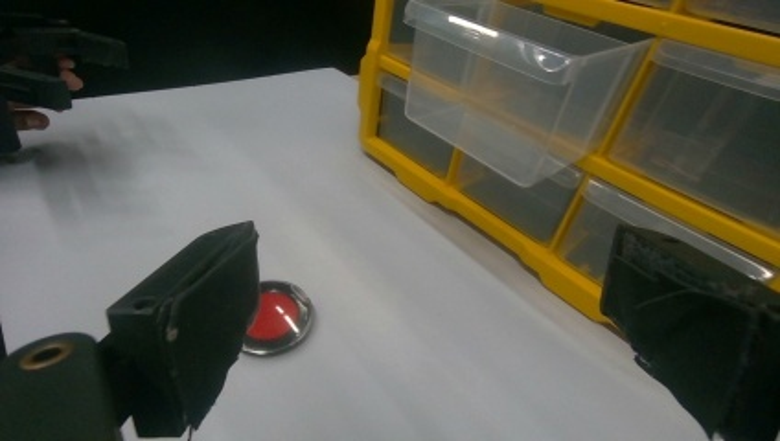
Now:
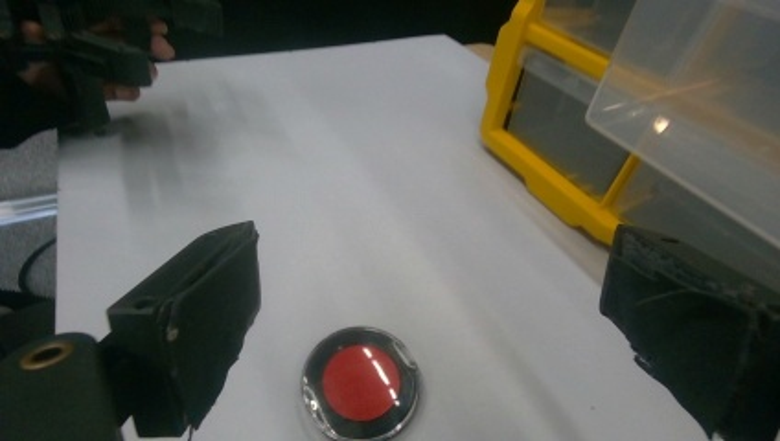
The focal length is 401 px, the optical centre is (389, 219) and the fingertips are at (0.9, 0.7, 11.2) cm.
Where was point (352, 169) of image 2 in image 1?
[254, 176]
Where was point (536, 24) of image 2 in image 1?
[384, 56]
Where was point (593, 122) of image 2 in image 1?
[412, 118]
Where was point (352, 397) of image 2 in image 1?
[261, 325]
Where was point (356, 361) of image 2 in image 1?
[264, 303]
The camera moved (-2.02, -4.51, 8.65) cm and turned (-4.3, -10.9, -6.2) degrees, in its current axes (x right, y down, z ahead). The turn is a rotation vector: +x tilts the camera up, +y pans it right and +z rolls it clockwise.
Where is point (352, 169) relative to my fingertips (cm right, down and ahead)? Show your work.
Same point in image 1: (254, 176)
Lens distortion: small
Corrected for the turn = (254, 176) rotated by (4.3, 10.9, 6.2) degrees = (340, 138)
Disparity in y = 138 - 169 = -31 px
Pixels from centre = 138 - 219 = -81 px
Depth = (focal length × move down - pixels from centre × move ahead) / disparity = (401 × (-4.51) - (-81) × 8.65) / (-31) = (-1808.51 - (-700.65)) / (-31) = -1107.86 / (-31) = 35.7 cm
Right of the camera = (x - centre x) × depth / focal length = (352 - 389) × 35.7 / 401 = -3.3 cm
Down from the camera = (y - centre y) × depth / focal length = (169 - 219) × 35.7 / 401 = -4.5 cm
Offset = (right, down, depth) - fingertips = (-3.3, -4.5, 35.7) - (0.9, 0.7, 11.2) = (-4.2, -5.2, 24.5) cm
Would closing now pinch that exact spot? no
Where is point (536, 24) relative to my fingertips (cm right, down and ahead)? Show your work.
Same point in image 1: (384, 56)
Lens distortion: small
Corrected for the turn = (384, 56) rotated by (4.3, 10.9, 6.2) degrees = (483, 21)
Disparity in x = 483 - 536 = -53 px
Pixels from centre = 483 - 389 = 94 px
Depth = (focal length × move right - pixels from centre × move ahead) / disparity = (401 × (-2.02) - 94 × 8.65) / (-53) = (-810.02 - 813.1) / (-53) = -1623.12 / (-53) = 30.6 cm
Right of the camera = (x - centre x) × depth / focal length = (536 - 389) × 30.6 / 401 = 11.2 cm
Down from the camera = (y - centre y) × depth / focal length = (24 - 219) × 30.6 / 401 = -14.9 cm
Offset = (right, down, depth) - fingertips = (11.2, -14.9, 30.6) - (0.9, 0.7, 11.2) = (10.3, -15.6, 19.4) cm
Would closing now pinch that exact spot? no
